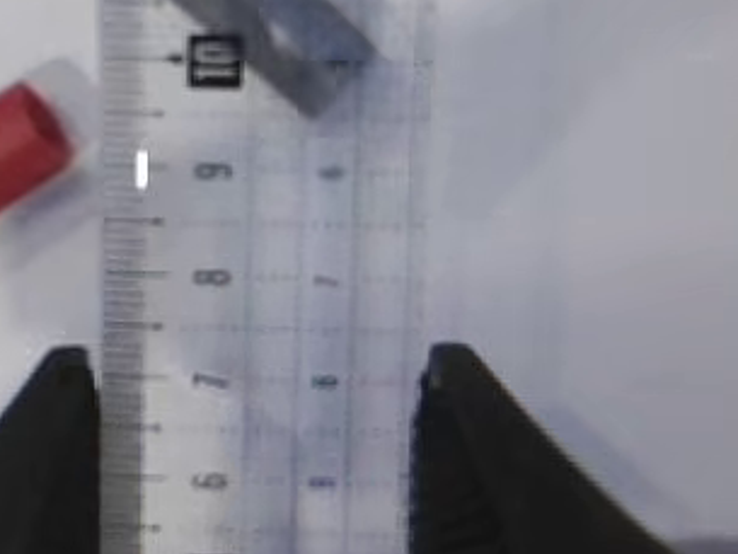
What's the camera's distance to point [156, 78] (centimetres)? Reply in plain English. The depth is 10 centimeters.
Point [434, 533] — depth (centimetres)? Reply in plain English. Point [434, 533] sits about 11 centimeters away.
From where this photo was taken, how far away is point [286, 453] (centimetres)? Reply in plain English. It's 11 centimeters away.
